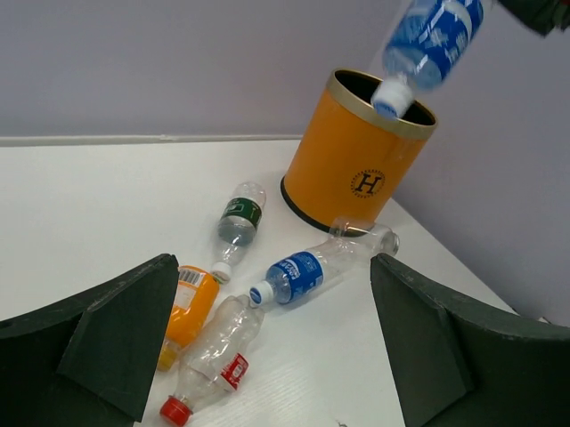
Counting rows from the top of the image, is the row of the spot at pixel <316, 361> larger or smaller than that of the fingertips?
The row number is larger for the spot at pixel <316, 361>.

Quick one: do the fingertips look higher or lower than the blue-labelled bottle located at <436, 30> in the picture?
The fingertips are lower in the picture.

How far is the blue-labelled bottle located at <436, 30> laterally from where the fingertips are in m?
Taken left-right from the claw, the blue-labelled bottle located at <436, 30> is located 0.148 metres to the right.

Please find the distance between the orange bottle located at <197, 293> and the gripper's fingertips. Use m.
The orange bottle located at <197, 293> lies roughly 0.294 metres from the fingertips.

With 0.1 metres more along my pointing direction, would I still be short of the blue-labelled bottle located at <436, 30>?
Yes

